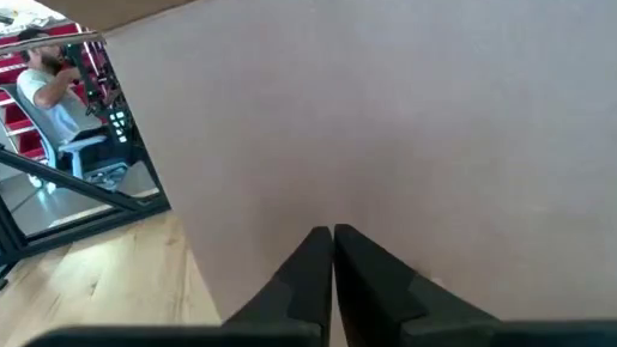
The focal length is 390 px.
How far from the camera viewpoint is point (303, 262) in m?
0.080

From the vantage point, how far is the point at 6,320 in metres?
0.486

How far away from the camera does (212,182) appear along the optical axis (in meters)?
0.148

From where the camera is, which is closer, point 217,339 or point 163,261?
point 217,339

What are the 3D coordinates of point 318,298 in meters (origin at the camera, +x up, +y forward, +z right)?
(-0.021, 0.065, 0.002)

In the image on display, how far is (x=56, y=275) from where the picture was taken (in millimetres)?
573

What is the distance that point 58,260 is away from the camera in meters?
0.624

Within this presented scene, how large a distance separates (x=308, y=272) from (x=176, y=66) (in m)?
0.092

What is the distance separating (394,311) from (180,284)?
17.84 inches

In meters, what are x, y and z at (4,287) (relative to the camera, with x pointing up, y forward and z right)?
(-0.177, 0.579, -0.472)

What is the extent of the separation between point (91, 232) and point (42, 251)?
87mm

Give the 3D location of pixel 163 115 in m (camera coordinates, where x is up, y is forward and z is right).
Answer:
(0.021, 0.139, -0.052)

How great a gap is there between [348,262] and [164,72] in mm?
94

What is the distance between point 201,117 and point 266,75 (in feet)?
0.091

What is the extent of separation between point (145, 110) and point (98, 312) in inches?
16.29

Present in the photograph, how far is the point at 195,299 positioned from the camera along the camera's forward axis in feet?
1.407

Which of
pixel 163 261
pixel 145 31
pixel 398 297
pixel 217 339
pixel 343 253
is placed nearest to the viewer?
pixel 217 339

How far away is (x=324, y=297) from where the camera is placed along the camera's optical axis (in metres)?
0.066

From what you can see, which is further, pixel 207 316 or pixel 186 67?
pixel 207 316

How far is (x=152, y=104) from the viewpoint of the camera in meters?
0.137

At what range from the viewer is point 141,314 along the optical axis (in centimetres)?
42.7

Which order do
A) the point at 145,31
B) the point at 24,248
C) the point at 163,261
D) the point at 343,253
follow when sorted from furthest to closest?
the point at 24,248 > the point at 163,261 > the point at 145,31 > the point at 343,253

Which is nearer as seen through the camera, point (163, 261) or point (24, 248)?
point (163, 261)
